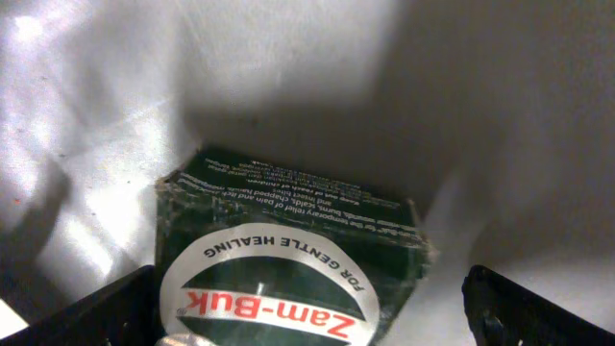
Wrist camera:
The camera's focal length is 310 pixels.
How far is the fingertip position from the teal packet seen at (293, 251)? Answer in m.
Answer:
about 0.029 m
